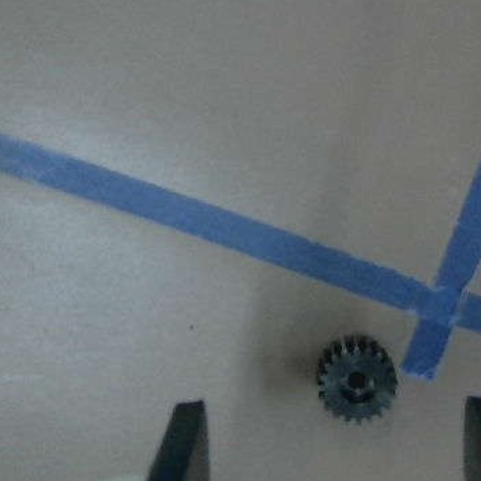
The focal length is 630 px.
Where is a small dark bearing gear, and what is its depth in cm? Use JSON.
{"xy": [356, 368], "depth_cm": 17.5}
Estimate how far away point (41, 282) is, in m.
0.181
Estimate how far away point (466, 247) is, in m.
0.176
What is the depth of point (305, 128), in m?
0.174
